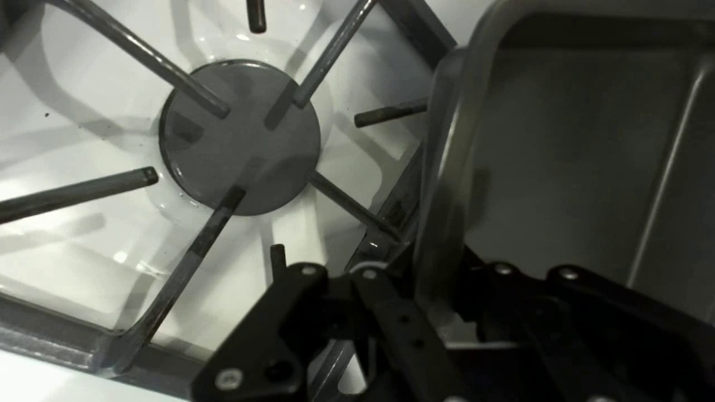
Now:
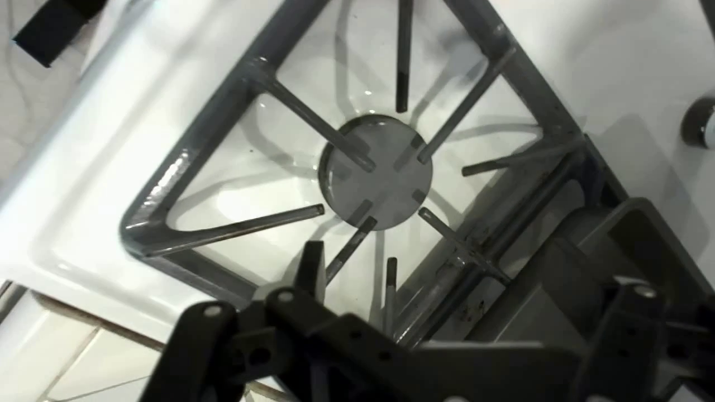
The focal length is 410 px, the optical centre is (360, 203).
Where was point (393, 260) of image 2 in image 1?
[279, 247]
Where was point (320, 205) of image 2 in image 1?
[150, 169]
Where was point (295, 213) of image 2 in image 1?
[108, 180]
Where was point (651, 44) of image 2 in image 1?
out of view
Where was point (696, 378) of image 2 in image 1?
on the gripper
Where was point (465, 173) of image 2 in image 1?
[359, 121]
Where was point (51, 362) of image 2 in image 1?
out of view
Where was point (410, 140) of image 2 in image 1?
[283, 88]
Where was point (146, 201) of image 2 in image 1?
out of view
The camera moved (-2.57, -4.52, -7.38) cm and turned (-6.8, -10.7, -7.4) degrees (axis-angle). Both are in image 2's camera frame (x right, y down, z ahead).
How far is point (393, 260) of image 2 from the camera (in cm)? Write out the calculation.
Match in image 1: (279, 247)
Lens distortion: small
Without the rotation = (279, 247) rotated by (6.8, 10.7, 7.4) degrees = (355, 192)
Parallax in y = 192 - 260 = -68 px
Pixels from centre = 192 - 203 = -11 px
Depth = (focal length * move down - pixels from centre * move ahead) / parallax = (410 * (-4.52) - (-11) * (-7.38)) / (-68) = (-1853.2 - 81.18) / (-68) = -1934.38 / (-68) = 28.4 cm
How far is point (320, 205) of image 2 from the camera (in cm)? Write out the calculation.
Match in image 1: (150, 169)
Lens distortion: small
Without the rotation = (150, 169) rotated by (6.8, 10.7, 7.4) degrees = (245, 103)
Parallax in y = 103 - 205 = -102 px
Pixels from centre = 103 - 203 = -100 px
Depth = (focal length * move down - pixels from centre * move ahead) / parallax = (410 * (-4.52) - (-100) * (-7.38)) / (-102) = (-1853.2 - 738) / (-102) = -2591.2 / (-102) = 25.4 cm
